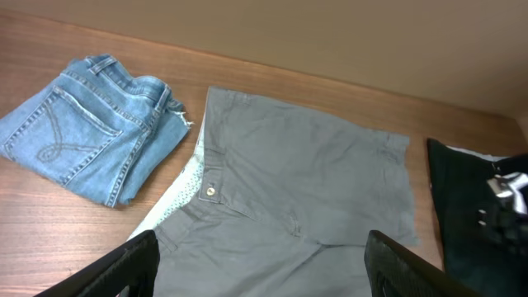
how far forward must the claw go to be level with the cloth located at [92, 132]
32.7 cm or so.
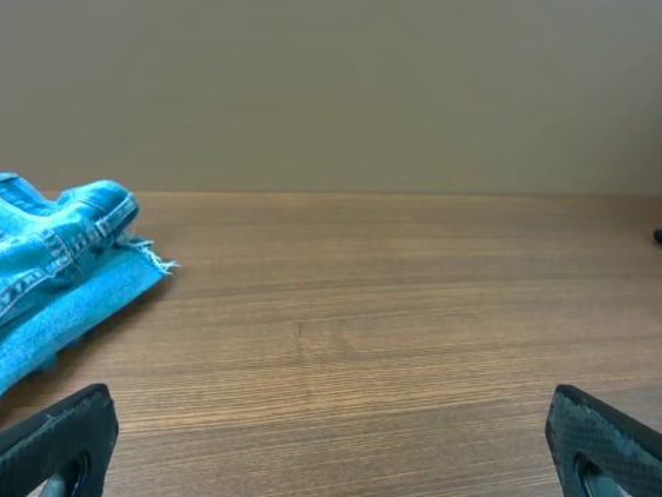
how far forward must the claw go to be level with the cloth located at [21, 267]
20.8 cm or so.
